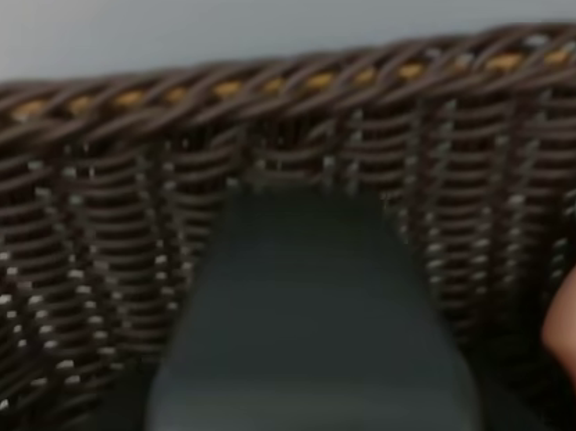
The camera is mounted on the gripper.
[request] what is distance of the spot at pixel [145, 287] to the camera
Report lengths in millimetres. No need to be exact. Just the number.
[reply] 215
[request] Please report the distance between the lens and the spot at pixel [21, 198]. Report lengths in millimetres. No need to be exact. Just the number.
[reply] 186
[request] Let me know the depth of the spot at pixel [10, 106]. Report lengths in millimetres. No need to be exact. Just the number.
[reply] 169
